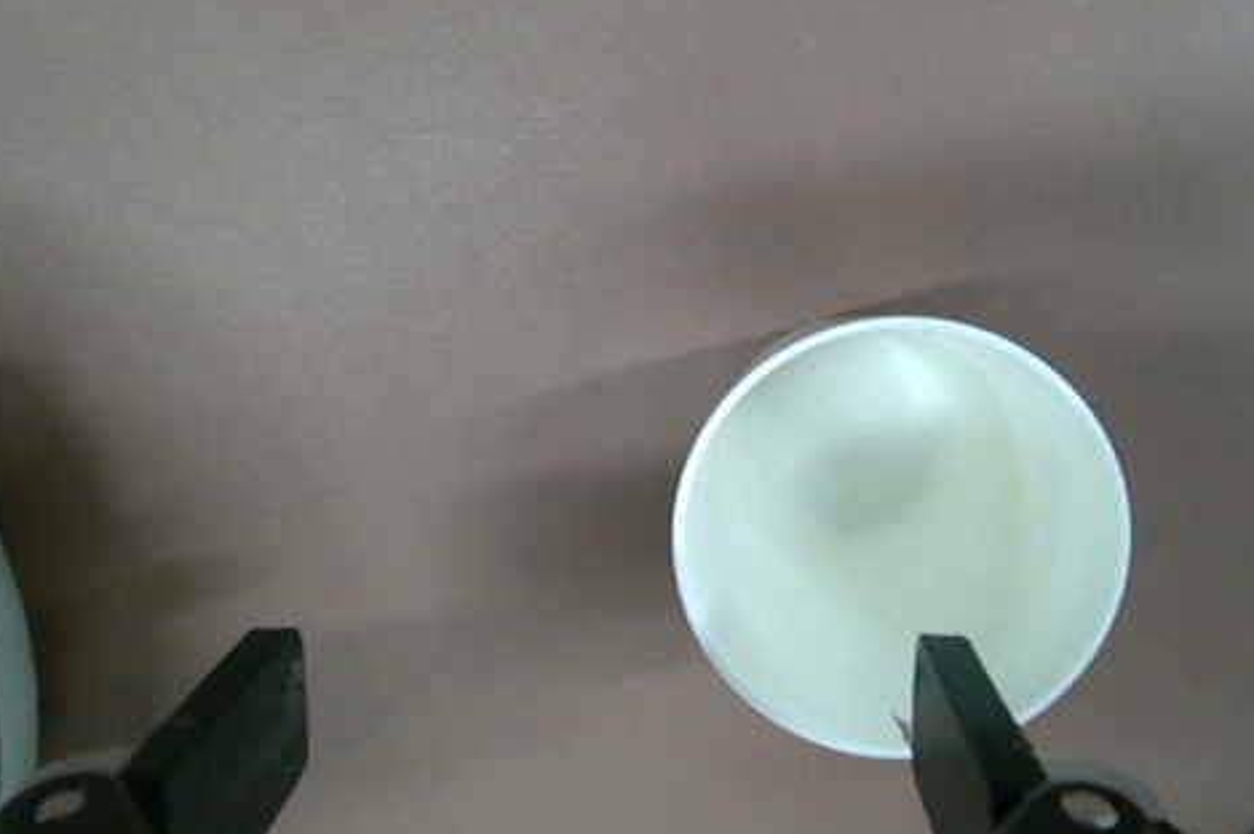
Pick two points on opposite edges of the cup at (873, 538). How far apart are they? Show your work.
Real size ≈ 7.6 cm
Endpoints: (680, 596), (1118, 465)
Apparent size = √((1118 − 680)² + (596 − 465)²) = 457 px
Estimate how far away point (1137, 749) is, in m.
0.262
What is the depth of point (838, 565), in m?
0.247
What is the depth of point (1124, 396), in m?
0.254
